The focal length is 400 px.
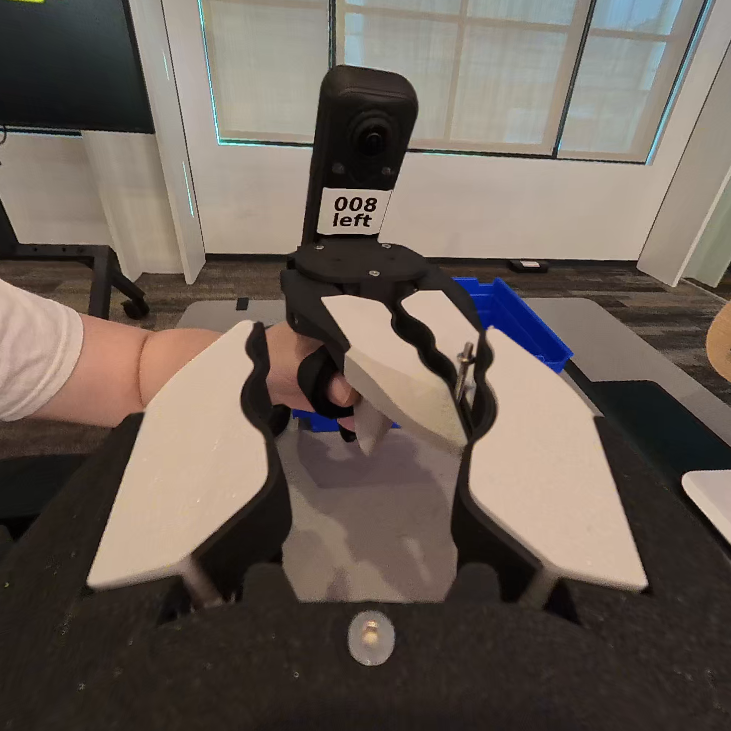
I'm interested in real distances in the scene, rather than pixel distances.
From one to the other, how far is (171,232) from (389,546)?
2656 millimetres

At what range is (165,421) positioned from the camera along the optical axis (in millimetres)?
86

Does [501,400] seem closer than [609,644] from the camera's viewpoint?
No

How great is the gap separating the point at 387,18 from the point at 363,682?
9.767ft

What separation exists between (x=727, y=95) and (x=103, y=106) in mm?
3380

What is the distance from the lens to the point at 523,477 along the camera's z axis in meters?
0.07

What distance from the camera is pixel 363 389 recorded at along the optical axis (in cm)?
15.4

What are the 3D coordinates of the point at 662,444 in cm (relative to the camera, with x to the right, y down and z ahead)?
(34.1, 9.1, 45.3)

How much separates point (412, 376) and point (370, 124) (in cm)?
12.0

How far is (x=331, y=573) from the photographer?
0.32 metres

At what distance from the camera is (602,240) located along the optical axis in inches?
118.62

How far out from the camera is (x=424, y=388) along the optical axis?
0.462 feet

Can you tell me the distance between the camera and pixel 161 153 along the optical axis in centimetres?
208.2

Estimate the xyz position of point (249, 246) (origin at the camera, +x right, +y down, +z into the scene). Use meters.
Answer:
(-0.800, -0.827, 2.798)

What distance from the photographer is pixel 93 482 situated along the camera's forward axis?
0.239 ft

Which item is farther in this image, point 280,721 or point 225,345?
point 225,345

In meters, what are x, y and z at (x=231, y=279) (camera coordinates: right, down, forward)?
(-0.854, -0.553, 2.592)

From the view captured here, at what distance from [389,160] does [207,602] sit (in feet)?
0.65

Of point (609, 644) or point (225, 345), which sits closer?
point (609, 644)

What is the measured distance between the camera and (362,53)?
2.32 meters

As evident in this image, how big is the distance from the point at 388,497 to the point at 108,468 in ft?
1.10
